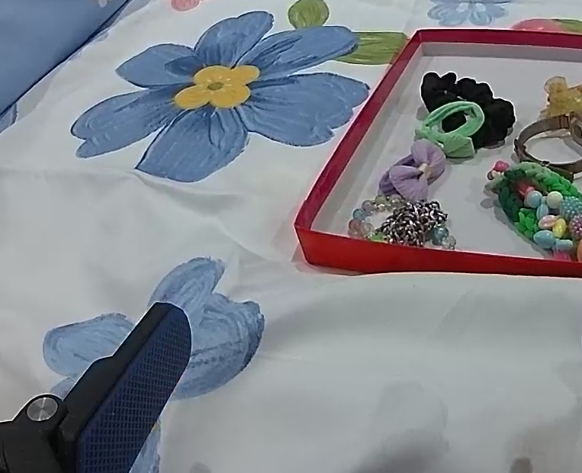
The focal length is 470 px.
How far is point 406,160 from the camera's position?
311 mm

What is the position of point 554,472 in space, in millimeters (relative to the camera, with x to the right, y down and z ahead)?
(85, 86, 130)

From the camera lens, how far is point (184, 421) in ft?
0.560

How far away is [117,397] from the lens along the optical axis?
0.274ft

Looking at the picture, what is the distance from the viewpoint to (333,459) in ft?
0.482

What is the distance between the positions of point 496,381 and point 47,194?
0.347 m

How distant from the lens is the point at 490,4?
0.457 metres

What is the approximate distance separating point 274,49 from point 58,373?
36.8 centimetres

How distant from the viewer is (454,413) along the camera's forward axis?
0.150 meters

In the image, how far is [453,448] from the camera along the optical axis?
5.55 inches

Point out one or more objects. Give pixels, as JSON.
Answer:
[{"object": "metal bangle", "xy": [561, 139]}]

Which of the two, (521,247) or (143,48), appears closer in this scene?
(521,247)

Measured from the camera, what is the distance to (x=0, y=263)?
0.986 ft

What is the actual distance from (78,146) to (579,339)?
418 mm

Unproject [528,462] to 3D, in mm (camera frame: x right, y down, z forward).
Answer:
(76, 81, 134)

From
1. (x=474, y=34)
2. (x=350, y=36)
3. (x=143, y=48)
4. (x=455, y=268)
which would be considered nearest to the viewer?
(x=455, y=268)

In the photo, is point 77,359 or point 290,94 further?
point 290,94

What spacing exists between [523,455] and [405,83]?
12.91 inches
